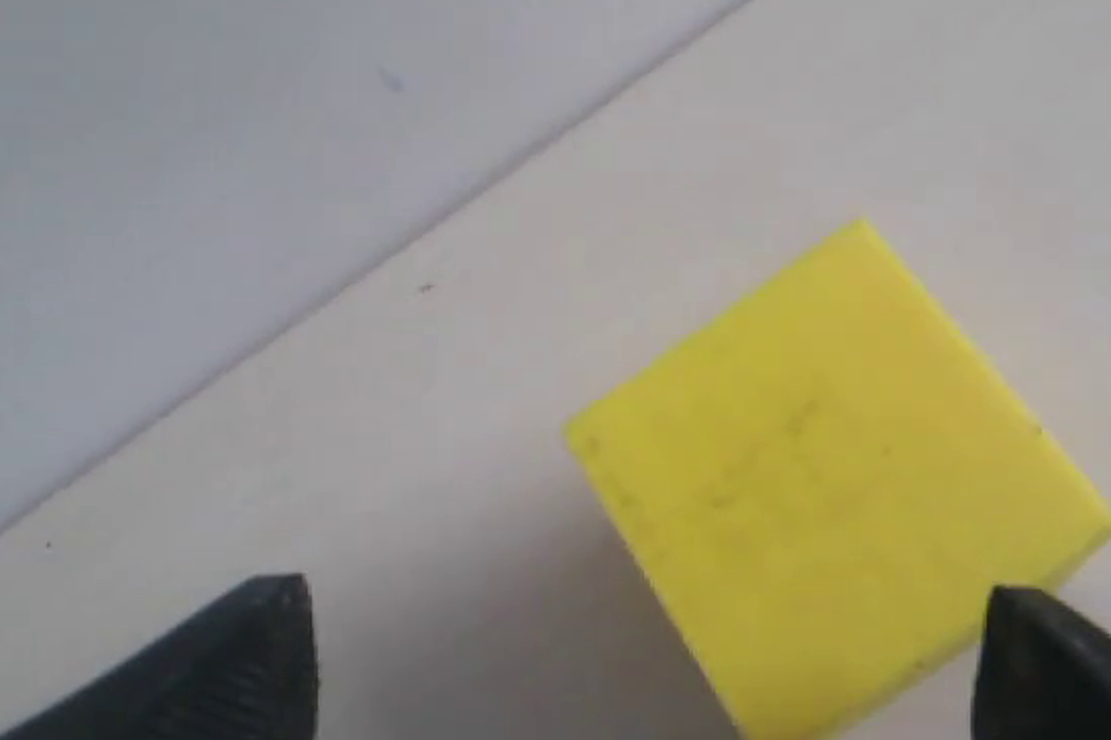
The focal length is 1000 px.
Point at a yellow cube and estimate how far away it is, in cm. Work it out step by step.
Pixel: (824, 478)
Endpoints: (719, 319), (949, 655)
Span in the image = sqrt((949 - 719)^2 + (655 - 319)^2) = 407 px
Physical span ≈ 6.0 cm
Distance = focal length * physical span / span in the image = 1000 * 6.0 / 407 = 14.7 cm
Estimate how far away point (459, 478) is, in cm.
22.8
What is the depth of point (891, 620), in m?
0.14
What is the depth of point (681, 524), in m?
0.15
